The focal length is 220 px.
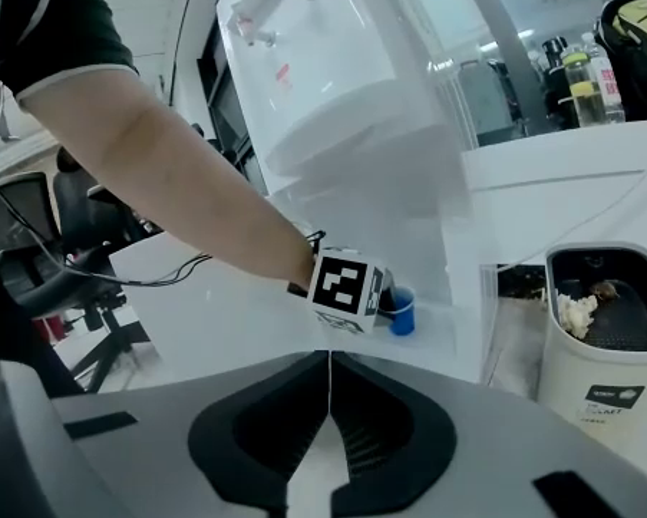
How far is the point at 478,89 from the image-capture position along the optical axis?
20.96 inches

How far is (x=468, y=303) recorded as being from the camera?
0.778 ft

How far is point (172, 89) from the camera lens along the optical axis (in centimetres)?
221.9

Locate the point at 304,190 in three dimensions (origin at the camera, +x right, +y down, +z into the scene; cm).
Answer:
(-3.0, -10.6, 32.5)

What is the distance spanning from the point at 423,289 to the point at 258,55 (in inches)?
21.05

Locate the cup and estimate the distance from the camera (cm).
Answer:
(400,312), 34.6 cm

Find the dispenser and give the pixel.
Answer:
(352, 91)

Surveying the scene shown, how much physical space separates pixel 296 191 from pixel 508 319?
51.0cm

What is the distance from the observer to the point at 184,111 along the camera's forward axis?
203.8cm

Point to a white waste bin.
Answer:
(619,320)

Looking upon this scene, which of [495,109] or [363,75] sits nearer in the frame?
[363,75]

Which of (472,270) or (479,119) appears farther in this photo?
(479,119)

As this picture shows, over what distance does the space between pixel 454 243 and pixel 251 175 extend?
2.321 meters

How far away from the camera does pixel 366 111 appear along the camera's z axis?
17.6 centimetres

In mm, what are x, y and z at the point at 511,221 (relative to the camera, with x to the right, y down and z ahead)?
(404, -75, 368)

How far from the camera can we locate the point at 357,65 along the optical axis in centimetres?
17.6

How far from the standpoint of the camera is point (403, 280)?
44.2 centimetres

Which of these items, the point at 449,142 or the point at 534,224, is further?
the point at 534,224

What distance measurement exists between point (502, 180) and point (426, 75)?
1.196 ft

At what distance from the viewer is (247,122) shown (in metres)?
0.331
